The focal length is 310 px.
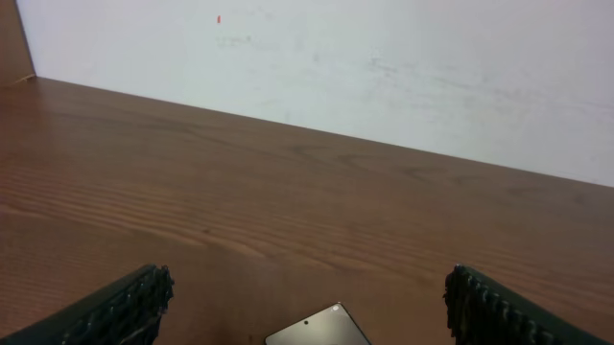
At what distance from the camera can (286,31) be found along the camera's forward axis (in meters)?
0.532

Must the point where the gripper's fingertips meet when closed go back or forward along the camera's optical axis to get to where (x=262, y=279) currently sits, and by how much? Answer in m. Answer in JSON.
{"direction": "forward", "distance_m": 0.200}

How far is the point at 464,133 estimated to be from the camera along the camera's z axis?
2.010 feet

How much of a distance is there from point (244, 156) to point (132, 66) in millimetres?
298

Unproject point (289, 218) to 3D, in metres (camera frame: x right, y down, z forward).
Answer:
(-0.025, 0.056, 0.377)

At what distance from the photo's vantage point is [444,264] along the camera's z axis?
357 millimetres

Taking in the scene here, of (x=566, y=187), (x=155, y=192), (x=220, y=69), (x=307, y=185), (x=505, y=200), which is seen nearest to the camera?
(x=155, y=192)

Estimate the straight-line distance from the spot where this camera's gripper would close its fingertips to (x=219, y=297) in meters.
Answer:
0.206

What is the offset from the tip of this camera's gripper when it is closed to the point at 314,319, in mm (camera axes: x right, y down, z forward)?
(5, 89, 164)

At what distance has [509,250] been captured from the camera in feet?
1.323

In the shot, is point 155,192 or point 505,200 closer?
point 155,192

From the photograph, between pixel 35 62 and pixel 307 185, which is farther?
pixel 35 62

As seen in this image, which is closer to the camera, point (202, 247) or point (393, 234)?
point (202, 247)

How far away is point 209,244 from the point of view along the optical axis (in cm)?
32.0

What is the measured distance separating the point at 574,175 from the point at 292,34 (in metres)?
0.648

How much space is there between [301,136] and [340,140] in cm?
7.6

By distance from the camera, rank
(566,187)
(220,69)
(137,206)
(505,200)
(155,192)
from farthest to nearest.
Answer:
1. (566,187)
2. (220,69)
3. (505,200)
4. (155,192)
5. (137,206)

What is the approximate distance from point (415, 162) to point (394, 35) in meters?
0.226

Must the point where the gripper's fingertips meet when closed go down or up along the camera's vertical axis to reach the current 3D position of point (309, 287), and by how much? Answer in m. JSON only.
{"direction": "down", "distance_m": 0.076}

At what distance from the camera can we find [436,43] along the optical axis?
1.743ft

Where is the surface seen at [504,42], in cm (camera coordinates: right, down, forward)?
(33.2, -22.2, 52.7)

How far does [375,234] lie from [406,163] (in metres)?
0.228

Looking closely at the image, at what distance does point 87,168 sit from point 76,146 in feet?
0.206

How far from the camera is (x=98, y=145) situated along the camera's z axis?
0.436m

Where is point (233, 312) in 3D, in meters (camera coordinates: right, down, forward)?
(-0.064, 0.118, 0.261)

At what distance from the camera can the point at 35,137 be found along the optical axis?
42.4cm

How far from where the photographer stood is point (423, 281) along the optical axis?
330 millimetres
